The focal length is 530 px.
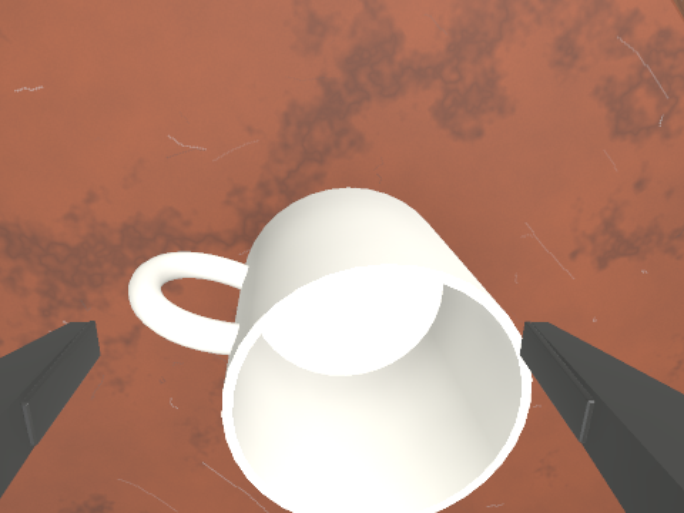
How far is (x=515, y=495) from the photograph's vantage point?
29.3cm

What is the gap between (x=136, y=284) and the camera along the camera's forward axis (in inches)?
6.51

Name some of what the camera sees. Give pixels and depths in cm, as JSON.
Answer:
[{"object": "mug", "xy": [354, 358], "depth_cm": 24.7}]

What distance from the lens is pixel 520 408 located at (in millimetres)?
163

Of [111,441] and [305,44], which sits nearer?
[305,44]

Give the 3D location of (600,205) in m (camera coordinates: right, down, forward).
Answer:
(0.113, -0.022, 0.238)

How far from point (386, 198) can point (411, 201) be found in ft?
0.054

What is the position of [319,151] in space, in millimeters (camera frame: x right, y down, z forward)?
(-9, -42, 216)

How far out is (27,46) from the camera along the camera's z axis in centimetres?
19.1

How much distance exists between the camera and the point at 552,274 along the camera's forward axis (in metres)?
0.247

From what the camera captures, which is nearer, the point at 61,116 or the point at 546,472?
the point at 61,116

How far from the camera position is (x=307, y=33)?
0.200 metres

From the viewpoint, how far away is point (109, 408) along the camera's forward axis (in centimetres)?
24.8

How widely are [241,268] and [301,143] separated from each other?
5.6 centimetres

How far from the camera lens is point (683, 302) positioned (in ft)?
0.853

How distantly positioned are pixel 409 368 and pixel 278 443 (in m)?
0.076

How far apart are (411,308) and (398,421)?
0.051 meters

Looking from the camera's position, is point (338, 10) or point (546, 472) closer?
point (338, 10)
